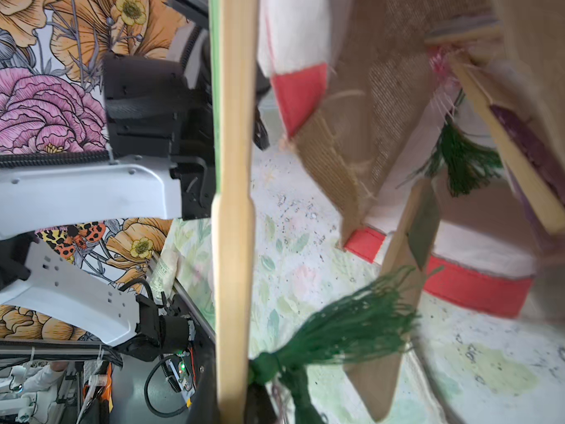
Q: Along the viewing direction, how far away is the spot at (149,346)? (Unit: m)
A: 0.413m
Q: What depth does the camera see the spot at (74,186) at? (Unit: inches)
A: 8.2in
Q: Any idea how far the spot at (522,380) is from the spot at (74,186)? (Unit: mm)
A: 373mm
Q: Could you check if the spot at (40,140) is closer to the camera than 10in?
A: no
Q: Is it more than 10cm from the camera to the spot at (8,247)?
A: yes
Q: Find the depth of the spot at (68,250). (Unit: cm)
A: 58.4cm
